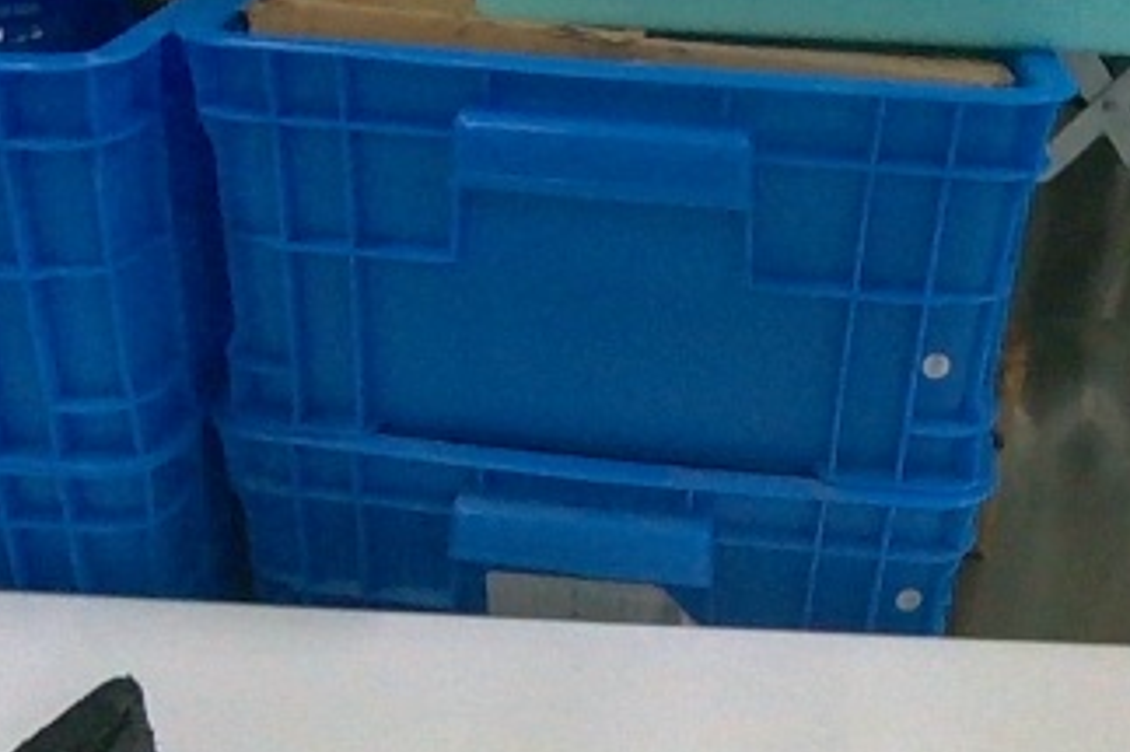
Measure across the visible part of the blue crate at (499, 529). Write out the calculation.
Actual span ≈ 29.4 cm
Endpoints: (242, 508), (957, 568)
Span in pixels = sqrt((957 - 242)^2 + (568 - 508)^2) = 718 px
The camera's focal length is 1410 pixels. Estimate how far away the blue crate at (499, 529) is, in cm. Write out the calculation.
Depth = focal length * actual span / span in pixels = 1410 * 29.4 / 718 = 57.7 cm
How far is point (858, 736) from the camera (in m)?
0.495
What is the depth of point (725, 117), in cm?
48.7
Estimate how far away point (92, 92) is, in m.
0.465
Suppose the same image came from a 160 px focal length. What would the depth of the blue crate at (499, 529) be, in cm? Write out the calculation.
Depth = focal length * actual span / span in pixels = 160 * 29.4 / 718 = 6.6 cm
